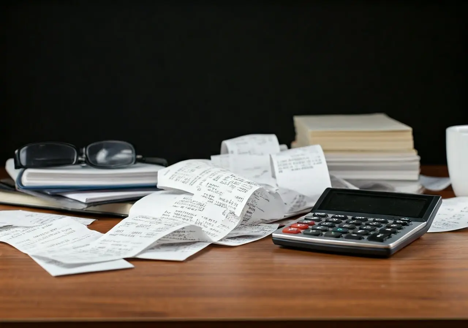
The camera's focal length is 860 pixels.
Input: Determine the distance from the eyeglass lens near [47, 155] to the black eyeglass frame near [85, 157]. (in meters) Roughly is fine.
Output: ~0.04 meters.
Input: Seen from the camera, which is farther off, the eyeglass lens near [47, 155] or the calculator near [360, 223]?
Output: The eyeglass lens.
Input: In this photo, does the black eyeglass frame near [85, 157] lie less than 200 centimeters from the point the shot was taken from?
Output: Yes.
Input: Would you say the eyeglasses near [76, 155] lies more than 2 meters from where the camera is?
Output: No.
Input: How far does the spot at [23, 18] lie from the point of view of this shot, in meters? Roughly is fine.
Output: ~1.27 meters.
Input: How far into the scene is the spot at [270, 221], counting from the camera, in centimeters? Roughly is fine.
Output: ~83 centimeters.
